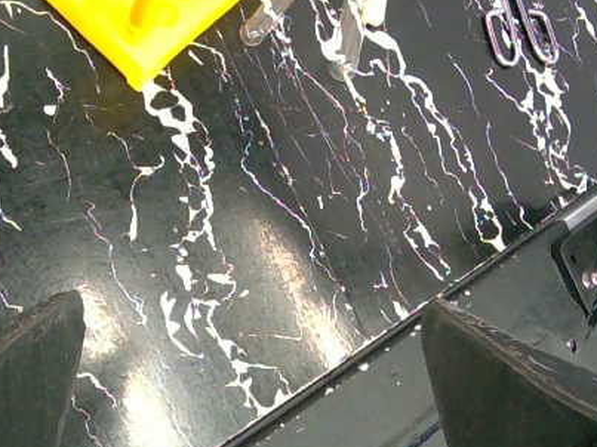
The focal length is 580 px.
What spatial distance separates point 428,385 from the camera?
0.367 metres

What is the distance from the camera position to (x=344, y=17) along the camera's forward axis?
39.9cm

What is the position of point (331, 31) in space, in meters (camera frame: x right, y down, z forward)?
(0.021, -0.129, 0.393)

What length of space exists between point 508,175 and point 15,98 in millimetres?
344

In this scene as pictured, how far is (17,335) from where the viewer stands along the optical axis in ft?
0.348

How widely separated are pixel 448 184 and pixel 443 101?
6.3 centimetres

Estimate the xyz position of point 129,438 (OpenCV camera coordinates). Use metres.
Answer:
(-0.083, 0.106, 0.276)

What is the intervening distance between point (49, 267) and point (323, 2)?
25.1 cm

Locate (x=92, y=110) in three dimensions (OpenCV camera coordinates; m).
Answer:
(-0.110, -0.060, 0.302)

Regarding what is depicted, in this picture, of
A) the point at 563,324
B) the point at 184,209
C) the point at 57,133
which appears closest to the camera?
the point at 57,133

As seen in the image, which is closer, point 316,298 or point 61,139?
point 61,139

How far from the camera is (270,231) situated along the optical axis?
1.111ft

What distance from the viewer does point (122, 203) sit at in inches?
11.79

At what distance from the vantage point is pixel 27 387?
0.107 metres

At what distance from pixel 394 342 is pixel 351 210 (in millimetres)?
87

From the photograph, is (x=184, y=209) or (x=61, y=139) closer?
(x=61, y=139)

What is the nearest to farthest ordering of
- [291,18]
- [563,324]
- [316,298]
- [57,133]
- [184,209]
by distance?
[57,133]
[184,209]
[316,298]
[291,18]
[563,324]

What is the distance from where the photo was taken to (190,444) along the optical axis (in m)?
0.290

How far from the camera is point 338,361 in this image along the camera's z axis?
342 millimetres

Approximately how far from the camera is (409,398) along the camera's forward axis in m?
0.358

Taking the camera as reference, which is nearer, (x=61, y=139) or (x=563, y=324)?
(x=61, y=139)

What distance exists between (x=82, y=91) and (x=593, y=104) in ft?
1.415

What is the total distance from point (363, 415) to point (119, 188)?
0.191 m
